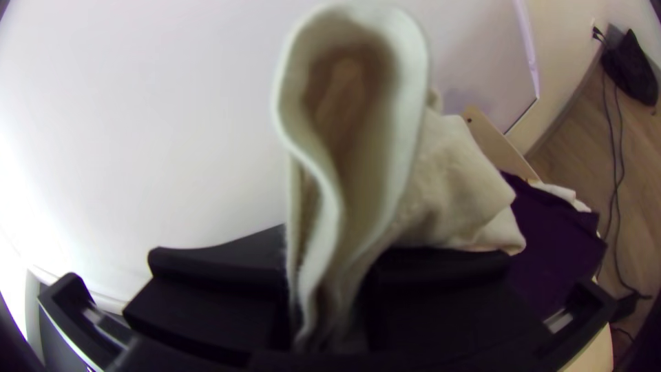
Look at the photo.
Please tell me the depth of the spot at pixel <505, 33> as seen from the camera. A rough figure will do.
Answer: 32cm.
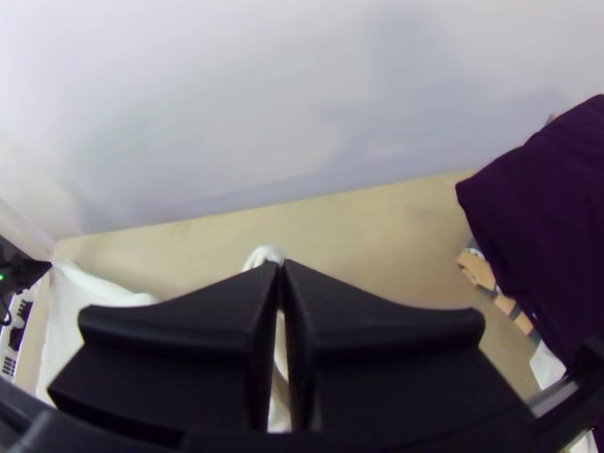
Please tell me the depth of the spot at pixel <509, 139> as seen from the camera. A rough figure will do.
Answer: 30cm.
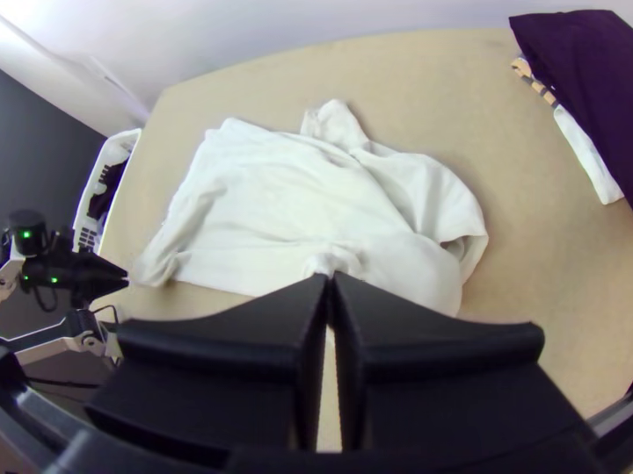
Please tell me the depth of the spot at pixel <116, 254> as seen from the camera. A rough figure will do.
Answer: 65cm.
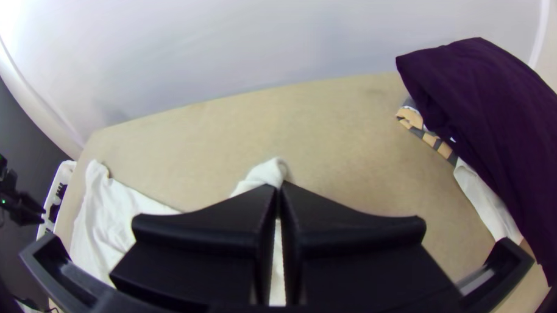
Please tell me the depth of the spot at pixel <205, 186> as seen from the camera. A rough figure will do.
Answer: 27cm.
